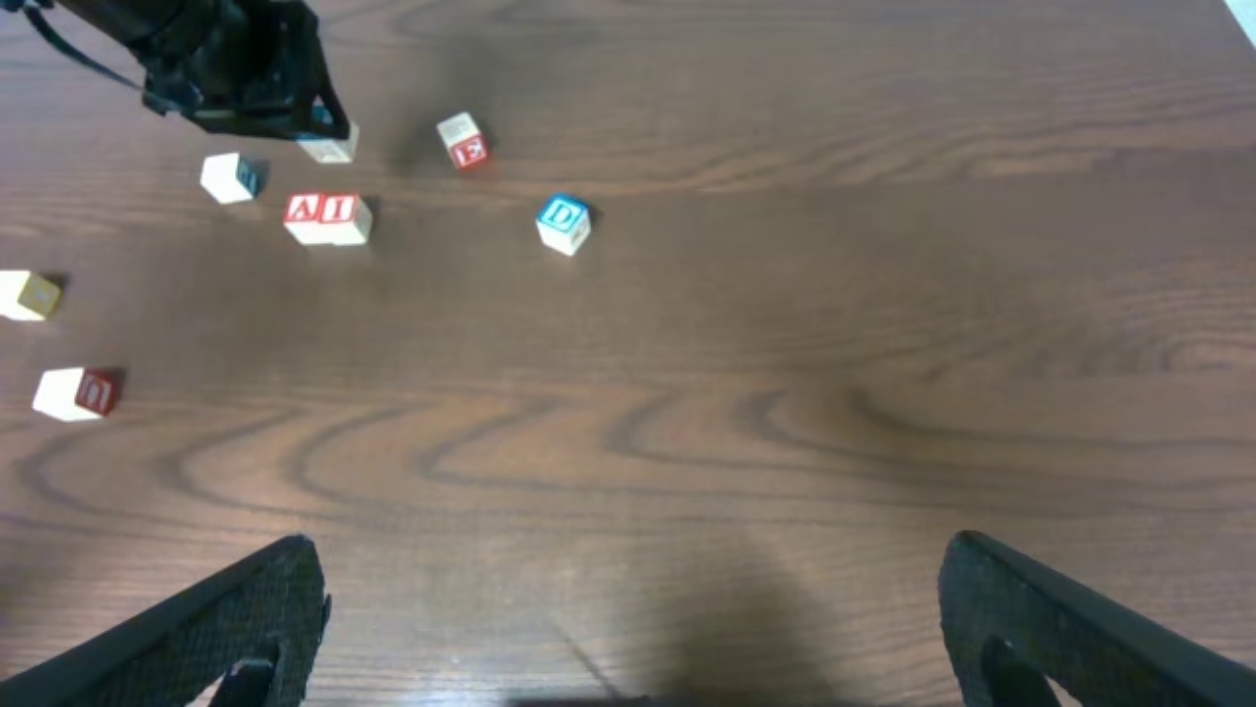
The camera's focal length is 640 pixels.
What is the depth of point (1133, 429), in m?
0.420
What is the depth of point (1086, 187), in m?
0.502
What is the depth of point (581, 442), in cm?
44.7
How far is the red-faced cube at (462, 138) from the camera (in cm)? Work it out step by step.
True size: about 4.2 cm
Endpoints: (452, 117), (475, 163)
Size in the image = sqrt((475 - 452)^2 + (163 - 117)^2) = 51 px
Depth = focal length * true size / size in the image = 640 * 4.2 / 51 = 52.7 cm
